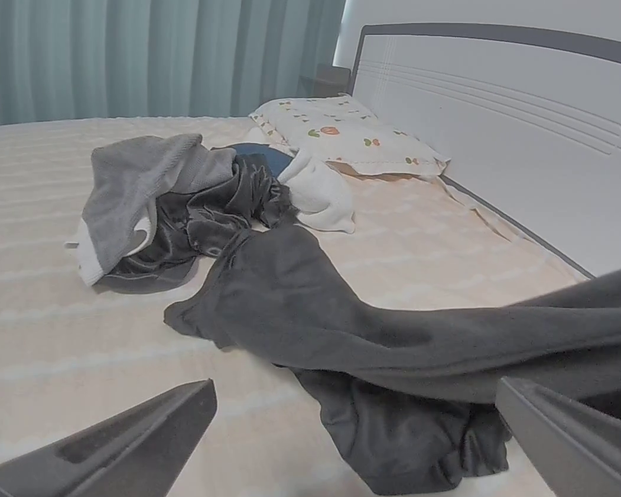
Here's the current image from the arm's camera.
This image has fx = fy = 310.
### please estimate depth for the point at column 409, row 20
34.4 inches

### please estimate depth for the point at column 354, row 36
49.0 inches

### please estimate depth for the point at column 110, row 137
31.4 inches

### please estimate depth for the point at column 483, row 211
25.8 inches

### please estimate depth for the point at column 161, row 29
44.8 inches

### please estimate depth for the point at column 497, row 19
21.9 inches

